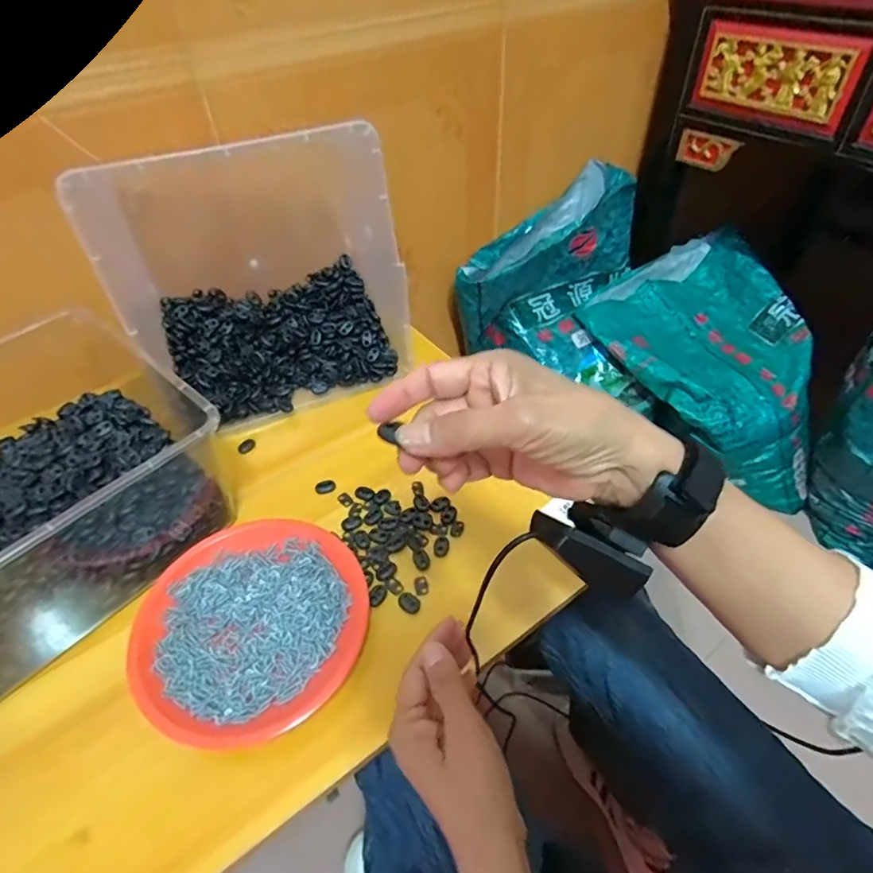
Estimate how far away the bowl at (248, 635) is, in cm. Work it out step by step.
Edges: (130, 635), (366, 635)
Actual size: about 21.1 cm
Apparent size = 366 - 130 = 236 px
Focal length: about 530 px
Depth = focal length * actual size / apparent size = 530 * 21.1 / 236 = 47.4 cm
